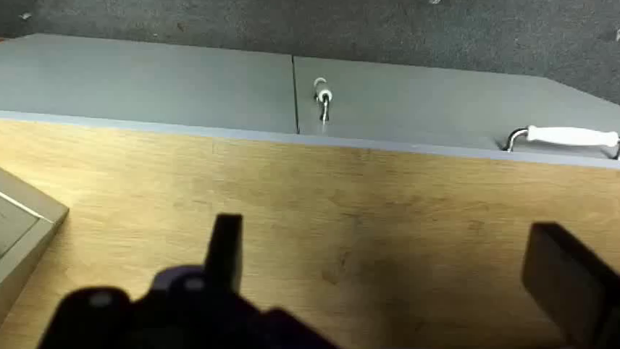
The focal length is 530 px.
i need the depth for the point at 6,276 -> 364 mm
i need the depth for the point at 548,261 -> 151 mm
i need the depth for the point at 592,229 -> 517 mm
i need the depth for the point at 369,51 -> 1185 mm
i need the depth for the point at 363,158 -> 477 mm
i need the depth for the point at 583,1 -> 1184 mm
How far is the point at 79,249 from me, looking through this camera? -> 488 mm
